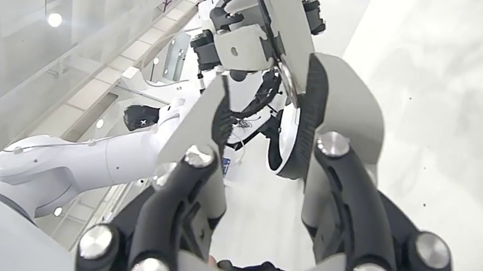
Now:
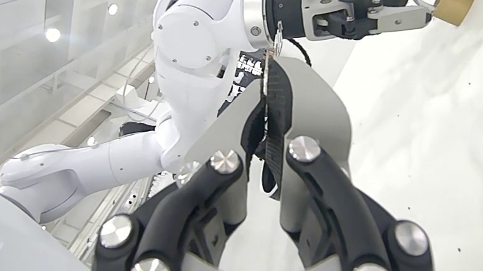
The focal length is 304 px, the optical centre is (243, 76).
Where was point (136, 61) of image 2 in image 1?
[139, 43]
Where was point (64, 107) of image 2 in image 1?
[71, 92]
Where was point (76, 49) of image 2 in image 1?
[79, 33]
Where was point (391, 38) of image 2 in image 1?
[405, 10]
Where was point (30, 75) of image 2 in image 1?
[34, 62]
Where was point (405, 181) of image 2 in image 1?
[419, 174]
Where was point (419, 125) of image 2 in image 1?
[436, 110]
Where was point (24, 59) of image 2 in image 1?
[27, 47]
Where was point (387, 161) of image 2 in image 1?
[398, 149]
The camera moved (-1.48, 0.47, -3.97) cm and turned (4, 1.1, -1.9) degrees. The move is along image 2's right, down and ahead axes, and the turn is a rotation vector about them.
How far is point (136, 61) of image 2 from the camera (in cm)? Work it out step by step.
Match in image 1: (139, 43)
Lens distortion: small
Corrected for the turn = (139, 43) rotated by (-4, -1.1, 1.9) degrees = (134, 61)
Shift in x = 134 - 136 = -2 px, too small to triangulate
Depth by eye ~ 595.1 cm
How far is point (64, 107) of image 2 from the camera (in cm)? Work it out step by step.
Match in image 1: (71, 92)
Lens distortion: too large to triangulate
Depth by eye ~ 467.0 cm
